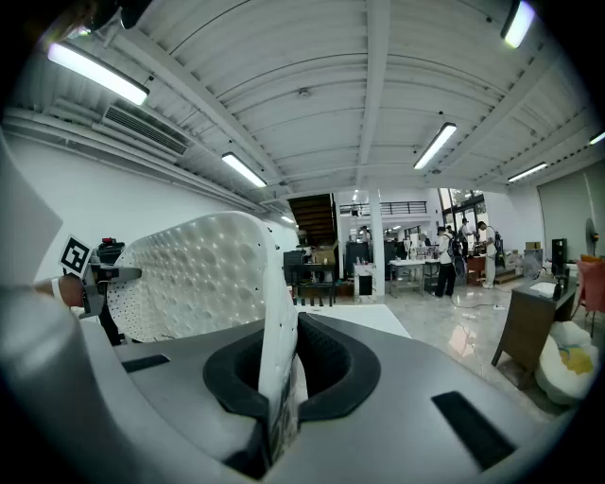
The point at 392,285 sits 2.99 meters from the camera.
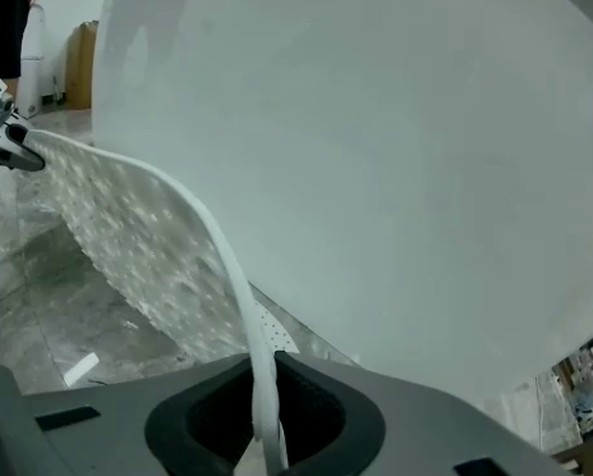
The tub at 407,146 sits 0.17 meters from the camera.
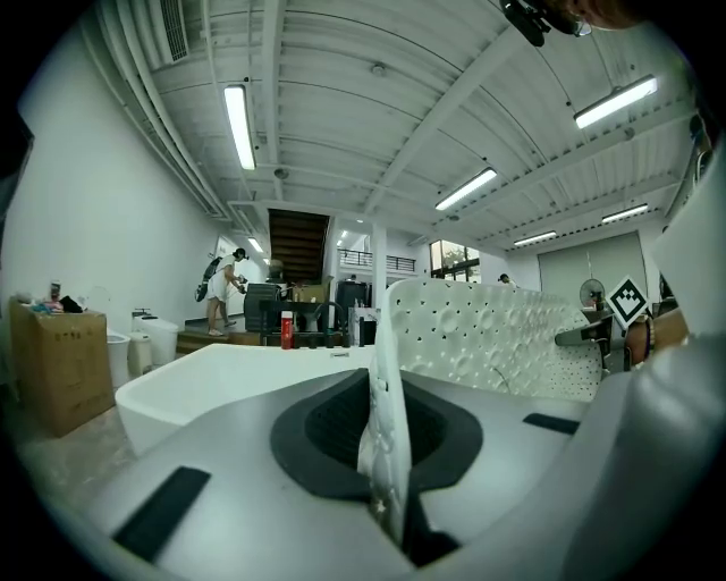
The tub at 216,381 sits 0.40 meters from the camera.
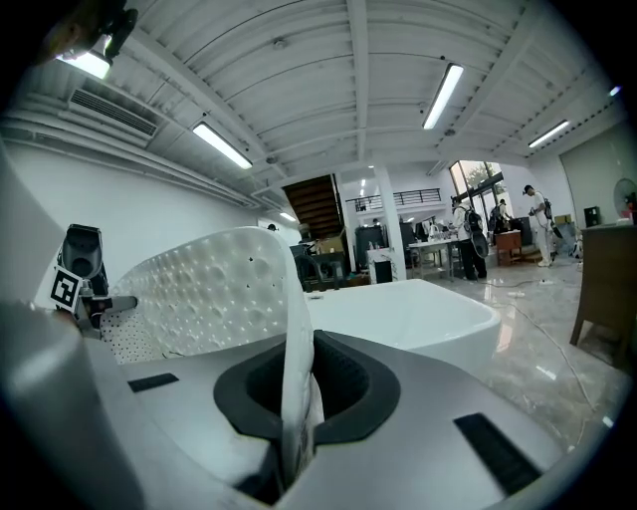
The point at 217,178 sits 2.45 meters from the camera.
